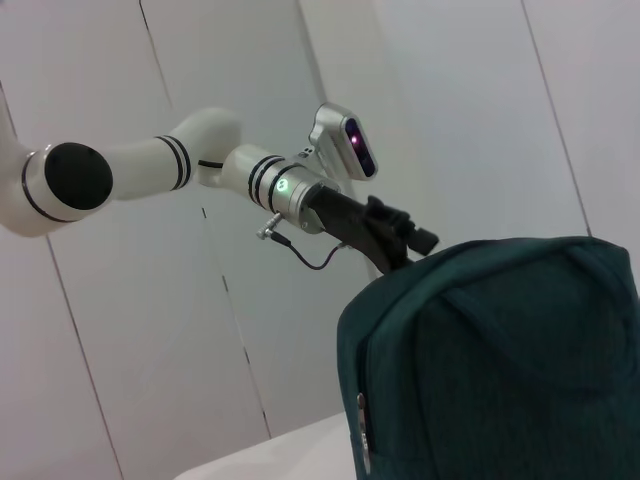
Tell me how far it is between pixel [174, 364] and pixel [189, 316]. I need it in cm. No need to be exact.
13 cm.

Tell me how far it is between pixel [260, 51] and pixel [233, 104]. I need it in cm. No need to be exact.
15 cm.

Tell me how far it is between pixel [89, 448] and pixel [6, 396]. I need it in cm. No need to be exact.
24 cm.

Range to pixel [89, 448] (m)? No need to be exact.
1.52 m.

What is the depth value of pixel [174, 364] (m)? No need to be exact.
1.54 m.

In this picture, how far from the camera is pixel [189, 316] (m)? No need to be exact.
1.54 m.

